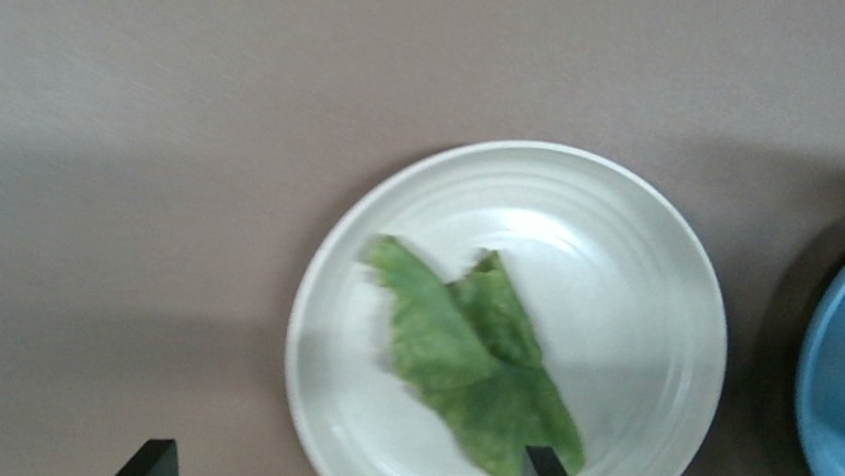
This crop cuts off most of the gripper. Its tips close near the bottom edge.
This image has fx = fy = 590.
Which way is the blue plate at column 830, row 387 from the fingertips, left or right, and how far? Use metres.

0.224 metres to the right.

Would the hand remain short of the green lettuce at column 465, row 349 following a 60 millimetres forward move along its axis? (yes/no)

Yes.

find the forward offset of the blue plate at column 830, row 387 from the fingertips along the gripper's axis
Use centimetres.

11.6 centimetres.

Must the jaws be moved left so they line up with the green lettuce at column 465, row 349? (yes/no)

No.

